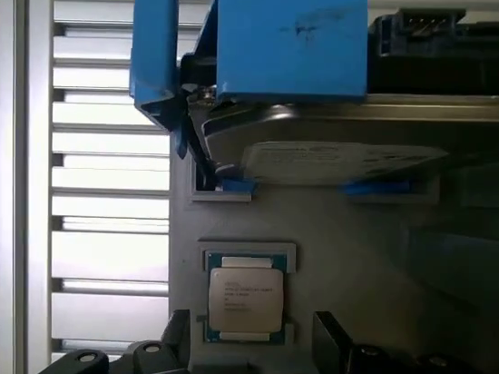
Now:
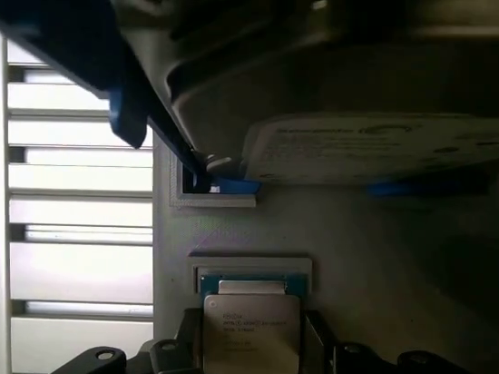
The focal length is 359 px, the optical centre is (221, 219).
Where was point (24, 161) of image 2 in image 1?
[62, 165]
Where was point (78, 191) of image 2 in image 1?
[108, 189]
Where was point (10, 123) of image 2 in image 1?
[54, 134]
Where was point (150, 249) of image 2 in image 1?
[166, 237]
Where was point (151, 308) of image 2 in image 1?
[166, 285]
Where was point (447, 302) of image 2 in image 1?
[404, 278]
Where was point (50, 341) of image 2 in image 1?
[83, 313]
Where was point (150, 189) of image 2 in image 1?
[167, 188]
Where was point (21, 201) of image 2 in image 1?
[61, 198]
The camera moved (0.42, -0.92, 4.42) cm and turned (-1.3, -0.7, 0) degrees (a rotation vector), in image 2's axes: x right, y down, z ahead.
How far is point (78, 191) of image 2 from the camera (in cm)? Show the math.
In image 1: (108, 189)
Lens distortion: small
With the camera's turn undone = (108, 189) rotated by (1.3, 0.7, 0) degrees = (113, 181)
Disparity in x = 113 − 78 = 35 px
Pixels from centre = 113 − 221 = -108 px
Depth = (focal length × move right − pixels from centre × move ahead) / disparity = (359 × 0.42 − (-108) × 4.42) / 35 = (150.78 − (-477.36)) / 35 = 628.14 / 35 = 17.9 cm
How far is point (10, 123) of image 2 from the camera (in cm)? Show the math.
In image 1: (54, 134)
Lens distortion: small
With the camera's turn undone = (54, 134) rotated by (1.3, 0.7, 0) degrees = (58, 126)
Disparity in x = 58 − 10 = 48 px
Pixels from centre = 58 − 221 = -163 px
Depth = (focal length × move right − pixels from centre × move ahead) / disparity = (359 × 0.42 − (-163) × 4.42) / 48 = (150.78 − (-720.46)) / 48 = 871.24 / 48 = 18.2 cm
